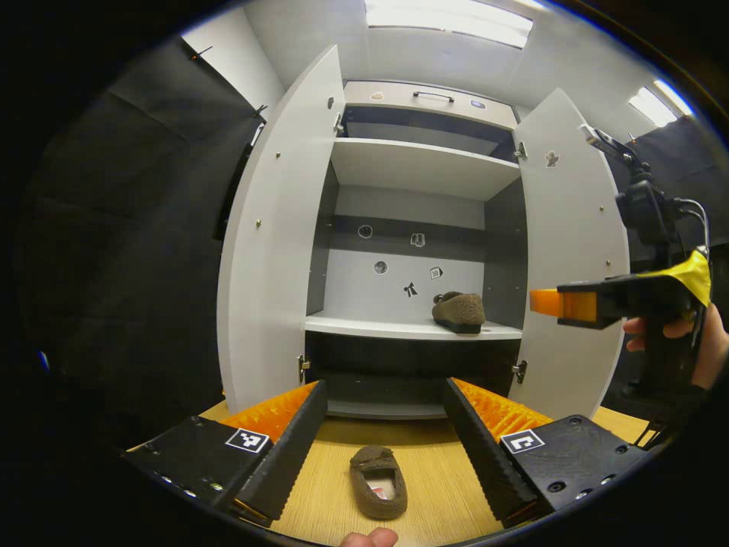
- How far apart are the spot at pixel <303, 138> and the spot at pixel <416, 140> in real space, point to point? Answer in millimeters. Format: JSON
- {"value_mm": 465}
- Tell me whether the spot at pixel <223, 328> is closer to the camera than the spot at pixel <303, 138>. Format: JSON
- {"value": true}
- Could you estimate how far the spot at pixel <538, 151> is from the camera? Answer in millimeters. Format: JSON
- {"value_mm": 371}
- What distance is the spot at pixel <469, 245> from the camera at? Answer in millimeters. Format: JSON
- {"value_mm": 704}
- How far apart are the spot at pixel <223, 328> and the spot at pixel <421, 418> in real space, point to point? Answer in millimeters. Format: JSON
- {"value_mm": 467}
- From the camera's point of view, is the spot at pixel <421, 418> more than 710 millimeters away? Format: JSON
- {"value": false}
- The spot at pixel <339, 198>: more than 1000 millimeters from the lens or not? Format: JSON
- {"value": false}
